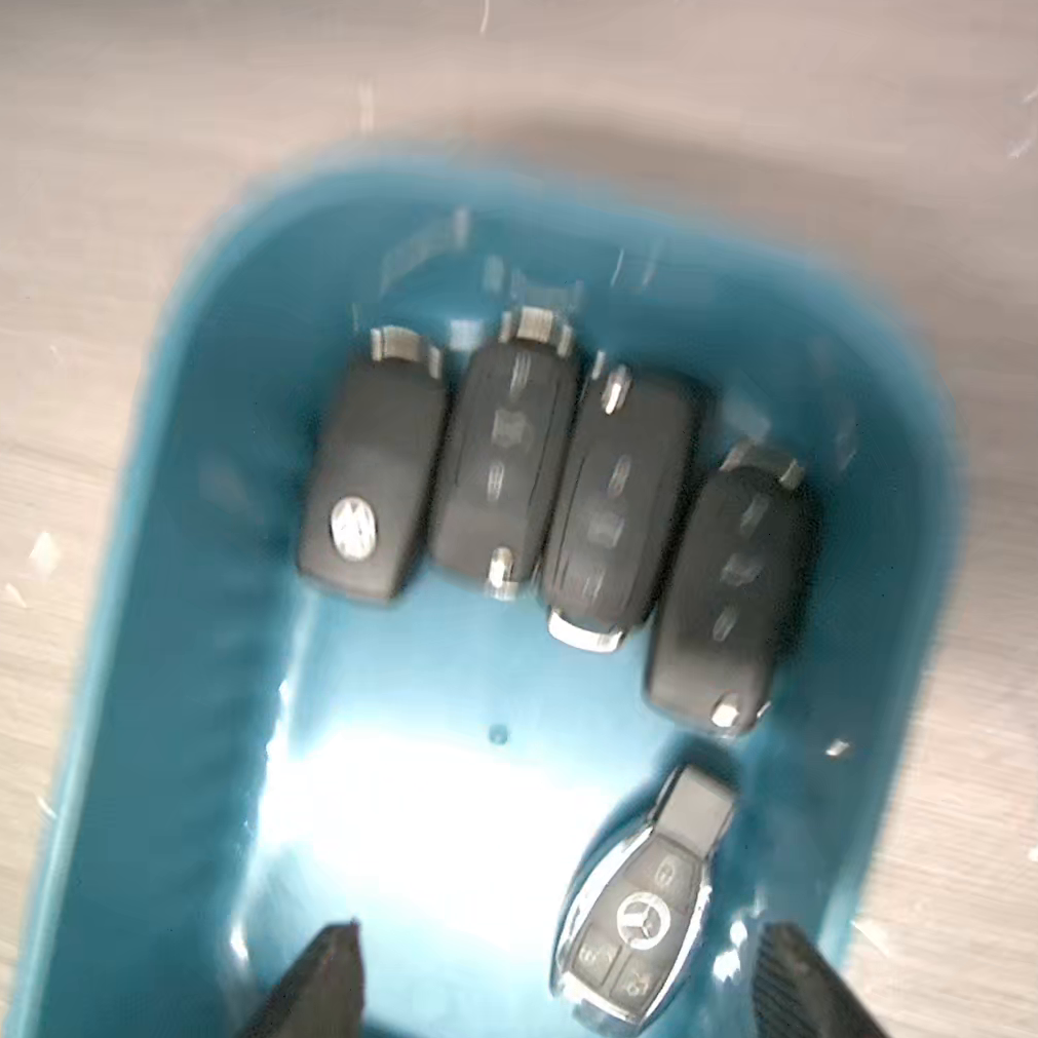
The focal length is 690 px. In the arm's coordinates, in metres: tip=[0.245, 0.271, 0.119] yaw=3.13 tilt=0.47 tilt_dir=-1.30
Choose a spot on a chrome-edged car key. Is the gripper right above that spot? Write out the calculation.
Chrome-edged car key: pixel (632, 923)
Going straight down, the gripper lands at: (635, 745)
Error right in the image ≈ 0.000 m
Error up in the image ≈ -0.041 m
Image right, in the arm's axes = (cos(yaw), sin(yaw)) = (cos(3.13), sin(3.13)) = (-1.000, 0.012)
Image up, in the arm's axes = (-sin(yaw), cos(yaw)) = (-0.012, -1.000)
Move = error right × image right + error up × image up = 0.000 × (-1.000, 0.012) + (-0.041) × (-0.012, -1.000) = (0.000, 0.041) m
Goal = tip + move = (0.245, 0.271) + (0.000, 0.041) = (0.245, 0.312) m
Distance to move = √(0.000² + 0.041²) = 0.041 m
Lined up (within 0.02 m)? 0.041 ≥ 0.02, so no
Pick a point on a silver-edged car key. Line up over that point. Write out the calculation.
Silver-edged car key: pixel (619, 503)
Going straight down, the gripper lands at: (635, 745)
Error right in the image ≈ -0.003 m
Error up in the image ≈ 0.063 m
Image right, in the arm's axes = (cos(yaw), sin(yaw)) = (cos(3.13), sin(3.13)) = (-1.000, 0.012)
Image up, in the arm's axes = (-sin(yaw), cos(yaw)) = (-0.012, -1.000)
Move = error right × image right + error up × image up = -0.003 × (-1.000, 0.012) + 0.063 × (-0.012, -1.000) = (0.002, -0.063) m
Goal = tip + move = (0.245, 0.271) + (0.002, -0.063) = (0.247, 0.208) m
Distance to move = √(0.002² + (-0.063)²) = 0.063 m
Already lined up (within 0.02 m)? 0.063 ≥ 0.02, so no
